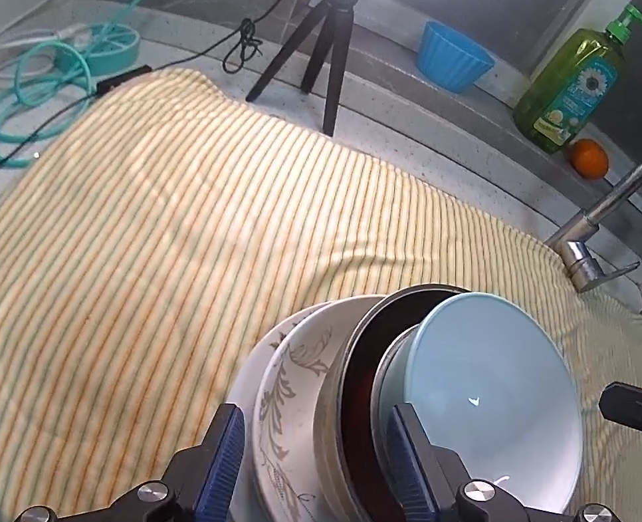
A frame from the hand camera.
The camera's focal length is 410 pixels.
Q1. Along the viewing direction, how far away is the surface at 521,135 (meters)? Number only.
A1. 0.549

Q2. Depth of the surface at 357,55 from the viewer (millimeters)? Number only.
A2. 505

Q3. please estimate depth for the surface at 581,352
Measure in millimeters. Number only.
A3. 389

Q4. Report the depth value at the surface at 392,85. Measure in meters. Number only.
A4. 0.526

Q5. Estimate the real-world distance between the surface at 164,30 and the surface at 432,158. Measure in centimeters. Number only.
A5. 43.1

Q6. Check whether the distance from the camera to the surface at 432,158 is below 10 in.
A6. no

